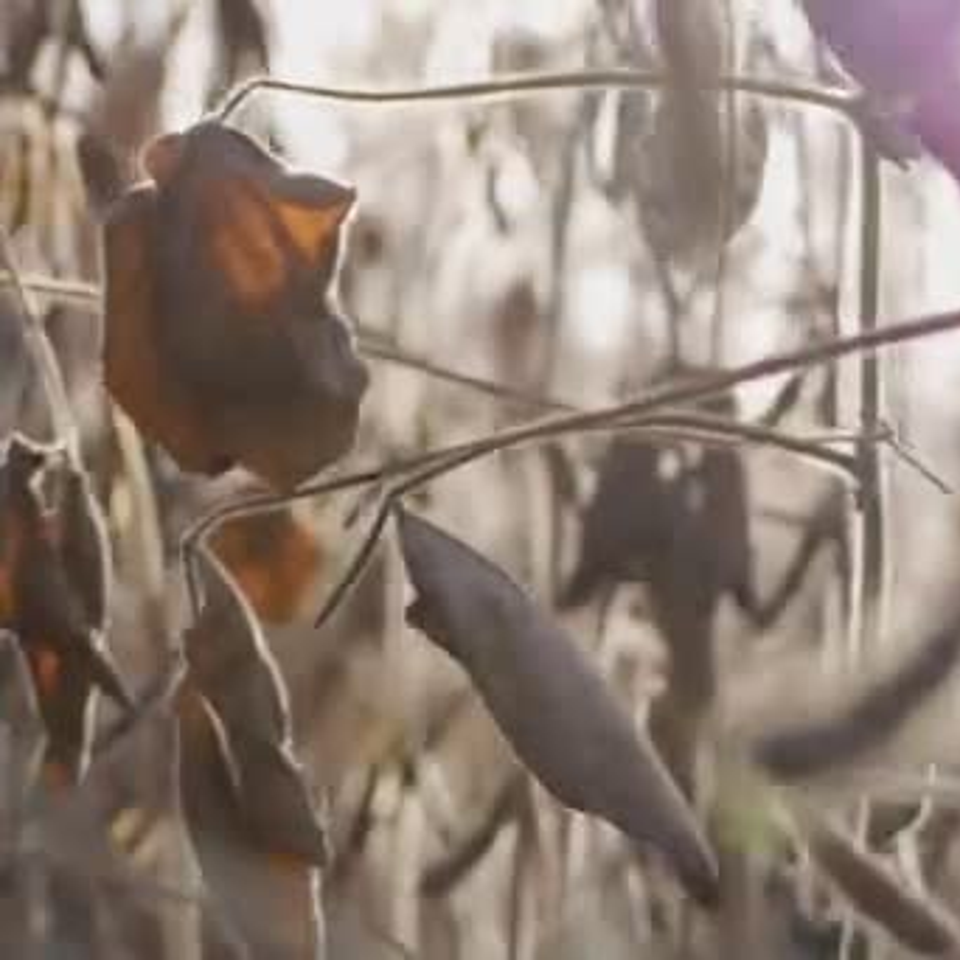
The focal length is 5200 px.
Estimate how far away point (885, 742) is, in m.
0.559
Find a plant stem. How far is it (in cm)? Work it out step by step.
Location: (529, 88)
Opposite edges: (214, 110), (849, 94)
Span in the image = √((849 - 214)² + (110 - 94)²) = 635 px
Real span ≈ 9.3 cm
Distance = focal length × real span / span in the image = 5200 × 9.3 / 635 = 76.2 cm
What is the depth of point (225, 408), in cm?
74.1
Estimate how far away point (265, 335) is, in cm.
73.6
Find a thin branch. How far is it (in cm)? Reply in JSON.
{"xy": [787, 363], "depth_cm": 69.9}
